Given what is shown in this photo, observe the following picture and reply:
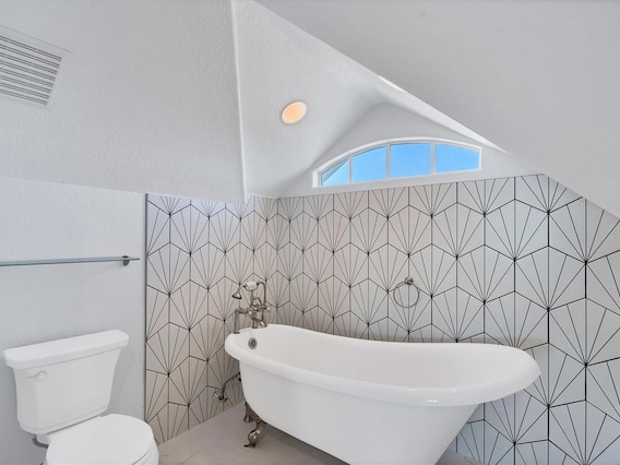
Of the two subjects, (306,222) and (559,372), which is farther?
(306,222)

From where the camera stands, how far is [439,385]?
2124 millimetres

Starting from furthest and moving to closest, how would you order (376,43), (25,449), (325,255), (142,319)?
1. (325,255)
2. (142,319)
3. (25,449)
4. (376,43)

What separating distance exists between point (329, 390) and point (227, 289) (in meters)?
1.35

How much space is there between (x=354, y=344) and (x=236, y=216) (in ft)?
4.43

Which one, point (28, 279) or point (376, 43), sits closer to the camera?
point (376, 43)

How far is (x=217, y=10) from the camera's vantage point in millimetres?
1625

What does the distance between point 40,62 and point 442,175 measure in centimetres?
225

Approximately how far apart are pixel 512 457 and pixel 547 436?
0.25 m

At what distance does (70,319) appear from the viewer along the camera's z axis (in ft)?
6.12

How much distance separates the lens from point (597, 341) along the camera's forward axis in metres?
1.92

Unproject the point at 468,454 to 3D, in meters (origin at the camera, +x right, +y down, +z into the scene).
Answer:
(1.01, 1.42, 2.25)

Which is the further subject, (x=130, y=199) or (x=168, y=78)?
(x=130, y=199)

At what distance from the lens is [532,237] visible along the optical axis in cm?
210

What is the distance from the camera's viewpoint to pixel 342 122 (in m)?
2.67

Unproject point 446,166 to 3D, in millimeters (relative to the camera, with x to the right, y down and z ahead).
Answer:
(948, -459, 2442)

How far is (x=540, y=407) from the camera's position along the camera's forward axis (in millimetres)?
2055

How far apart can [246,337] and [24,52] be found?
200 centimetres

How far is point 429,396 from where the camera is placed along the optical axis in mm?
1486

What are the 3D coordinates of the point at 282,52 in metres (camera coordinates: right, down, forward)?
(-0.15, -0.99, 1.91)

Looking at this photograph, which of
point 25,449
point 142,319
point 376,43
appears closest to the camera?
point 376,43

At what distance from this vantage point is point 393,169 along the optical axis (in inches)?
104

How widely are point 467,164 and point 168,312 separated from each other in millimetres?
2255
